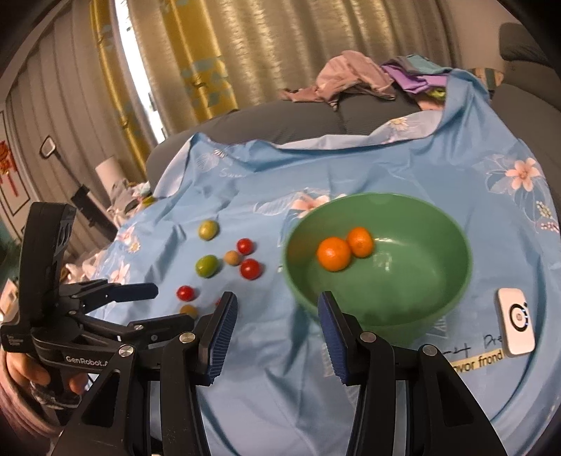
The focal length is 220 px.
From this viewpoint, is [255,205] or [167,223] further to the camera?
[167,223]

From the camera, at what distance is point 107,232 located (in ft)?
3.84

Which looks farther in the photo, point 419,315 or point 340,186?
point 340,186

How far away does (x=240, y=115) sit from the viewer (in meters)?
0.64

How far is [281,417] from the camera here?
155 mm

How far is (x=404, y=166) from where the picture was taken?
0.44 meters

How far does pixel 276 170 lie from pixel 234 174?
0.14 metres

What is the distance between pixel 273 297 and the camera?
25.6 cm

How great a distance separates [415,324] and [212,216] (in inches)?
16.19

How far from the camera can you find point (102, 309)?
32.8 cm

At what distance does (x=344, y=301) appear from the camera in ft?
0.79

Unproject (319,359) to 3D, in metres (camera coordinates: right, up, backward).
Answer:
(0.041, -0.121, -0.194)

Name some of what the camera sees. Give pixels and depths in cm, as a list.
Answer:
- green bowl (438, 280): 20.6 cm

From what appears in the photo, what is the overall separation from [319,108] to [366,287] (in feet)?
1.88

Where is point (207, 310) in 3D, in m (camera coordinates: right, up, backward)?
(-0.103, -0.100, -0.286)

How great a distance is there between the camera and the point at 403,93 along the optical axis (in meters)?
0.49

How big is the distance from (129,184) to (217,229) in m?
0.71

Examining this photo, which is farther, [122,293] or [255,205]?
[255,205]
